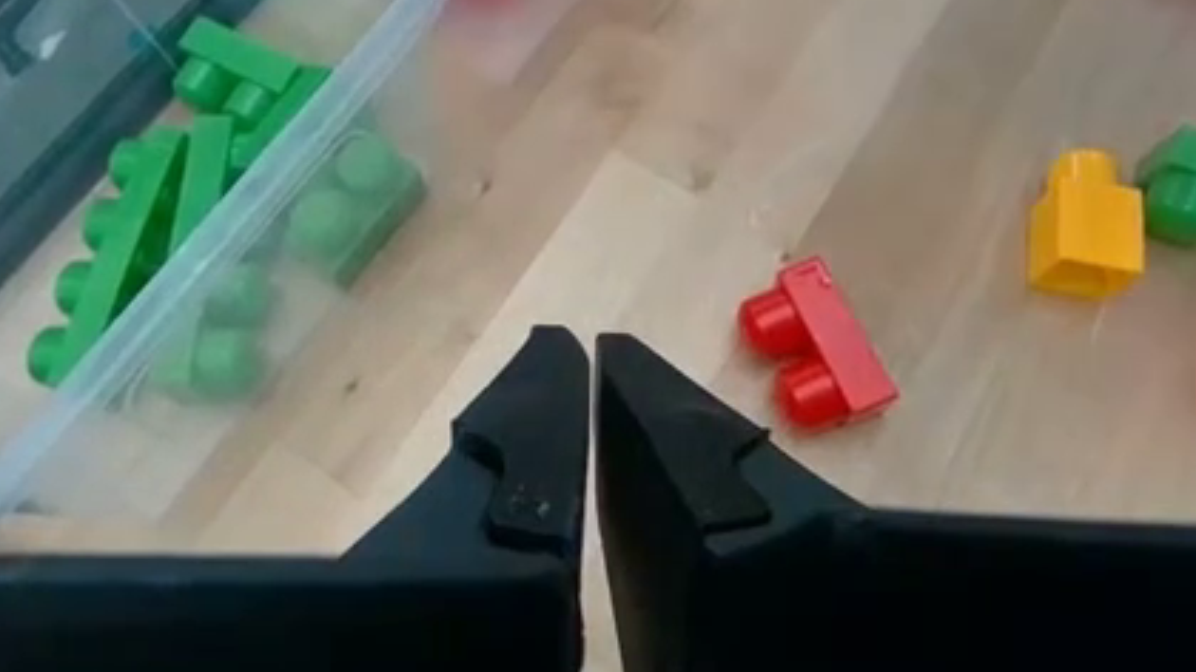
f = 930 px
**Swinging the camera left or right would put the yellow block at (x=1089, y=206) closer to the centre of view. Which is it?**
right

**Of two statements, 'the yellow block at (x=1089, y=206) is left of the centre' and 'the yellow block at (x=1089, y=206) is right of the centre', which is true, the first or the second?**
the second

